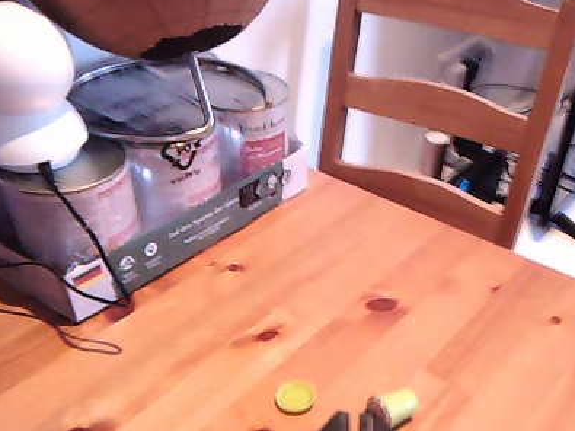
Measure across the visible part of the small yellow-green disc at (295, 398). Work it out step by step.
True size ≈ 3.0 cm
Opposite edges: (275, 398), (315, 398)
Size in pixels = 315 - 275 = 40 px
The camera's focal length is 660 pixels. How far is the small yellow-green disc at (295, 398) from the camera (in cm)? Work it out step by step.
Depth = focal length × true size / size in pixels = 660 × 3.0 / 40 = 49.5 cm
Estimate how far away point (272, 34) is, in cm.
92.0
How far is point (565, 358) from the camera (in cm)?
55.4
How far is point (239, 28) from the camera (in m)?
0.54
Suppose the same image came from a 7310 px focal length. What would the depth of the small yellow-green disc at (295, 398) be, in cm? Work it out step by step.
Depth = focal length × true size / size in pixels = 7310 × 3.0 / 40 = 548.2 cm
